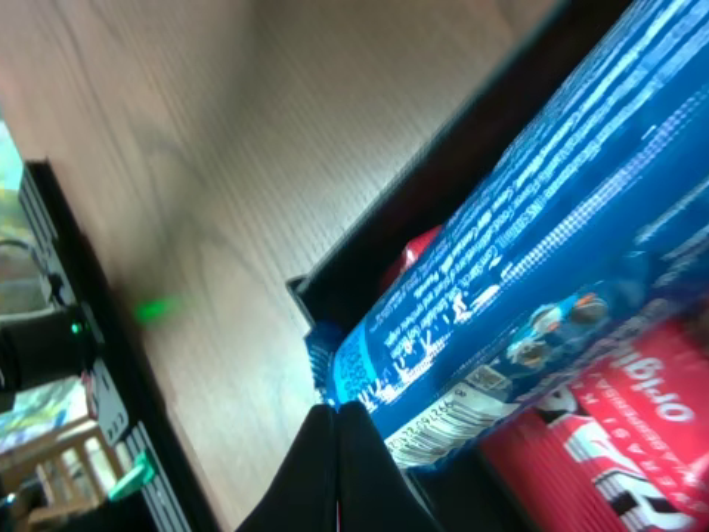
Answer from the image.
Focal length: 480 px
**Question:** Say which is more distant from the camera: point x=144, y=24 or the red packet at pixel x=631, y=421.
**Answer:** Point x=144, y=24

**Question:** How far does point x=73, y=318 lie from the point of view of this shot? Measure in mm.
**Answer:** 419 mm

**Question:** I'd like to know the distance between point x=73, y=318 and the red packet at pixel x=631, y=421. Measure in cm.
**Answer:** 43.8 cm

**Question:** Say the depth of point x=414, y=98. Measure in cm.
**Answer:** 20.8 cm

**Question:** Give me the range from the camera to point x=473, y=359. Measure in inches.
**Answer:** 4.4 in

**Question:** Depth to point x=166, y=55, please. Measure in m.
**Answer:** 0.320 m

